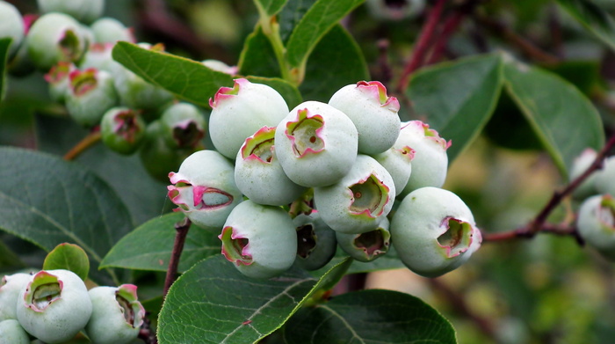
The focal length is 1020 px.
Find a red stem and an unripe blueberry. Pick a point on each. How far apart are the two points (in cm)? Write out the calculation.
Red stem: at (176, 252), depth ≈ 14.8 cm
Unripe blueberry: at (434, 231), depth ≈ 13.9 cm
Difference in the image plane ≈ 3.7 cm
Depth difference = 14.8 − 13.9 = 0.9 cm
Total distance = √(difference in the image plane² + depth difference²) = √(3.7² + 0.9²) = 3.8 cm
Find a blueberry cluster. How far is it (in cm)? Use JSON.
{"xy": [323, 184], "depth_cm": 13.3}
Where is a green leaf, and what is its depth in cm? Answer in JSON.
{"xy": [172, 72], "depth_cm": 15.8}
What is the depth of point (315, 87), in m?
0.18
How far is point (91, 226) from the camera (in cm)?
18.7
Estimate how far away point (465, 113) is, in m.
0.20
